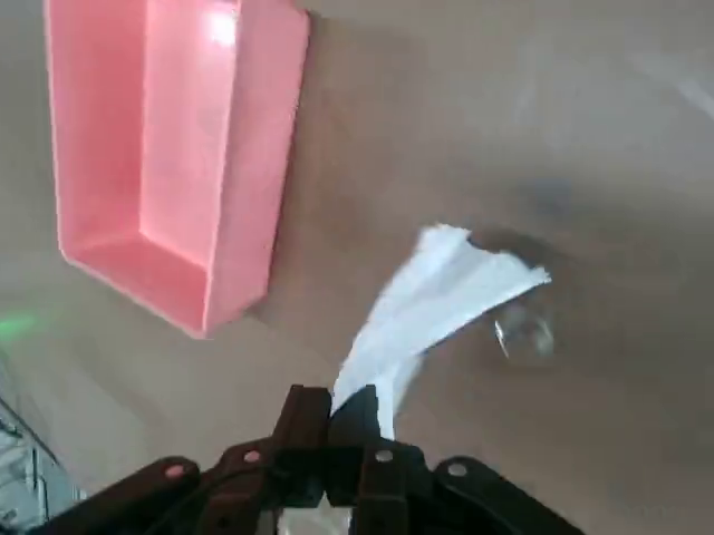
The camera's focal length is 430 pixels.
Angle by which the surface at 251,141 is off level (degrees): 87
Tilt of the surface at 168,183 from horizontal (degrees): 0
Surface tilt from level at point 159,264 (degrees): 89
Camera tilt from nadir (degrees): 32
